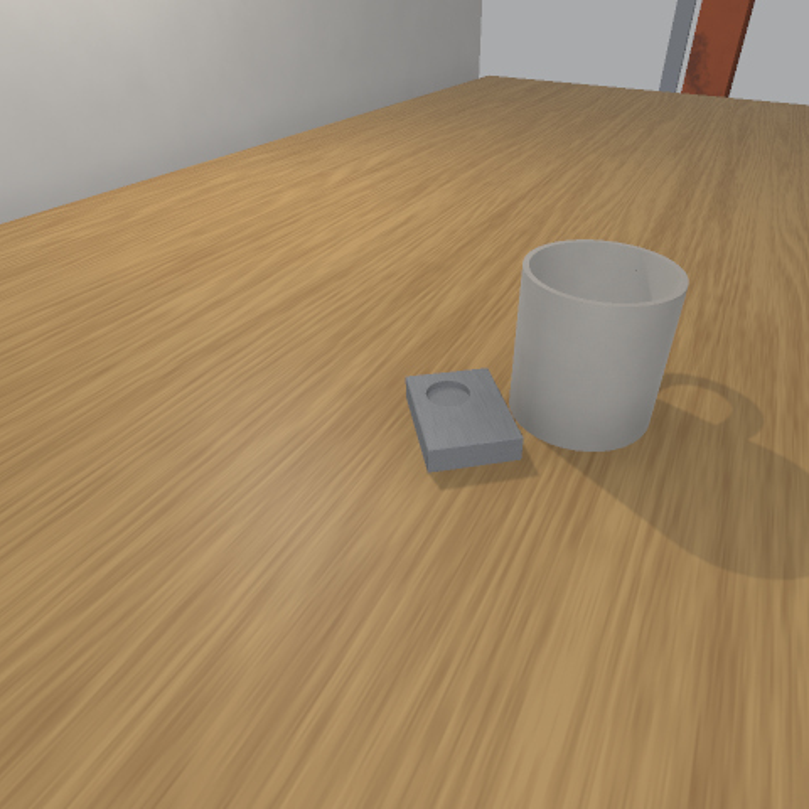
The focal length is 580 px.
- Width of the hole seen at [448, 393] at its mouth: 0.023 metres
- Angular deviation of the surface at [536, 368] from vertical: 0 degrees
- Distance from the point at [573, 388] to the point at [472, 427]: 0.051 metres
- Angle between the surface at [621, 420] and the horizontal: 90 degrees
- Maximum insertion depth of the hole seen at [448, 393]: 0.004 metres
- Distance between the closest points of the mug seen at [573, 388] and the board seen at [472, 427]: 0.007 metres
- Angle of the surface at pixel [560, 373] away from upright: 0 degrees
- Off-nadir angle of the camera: 54 degrees
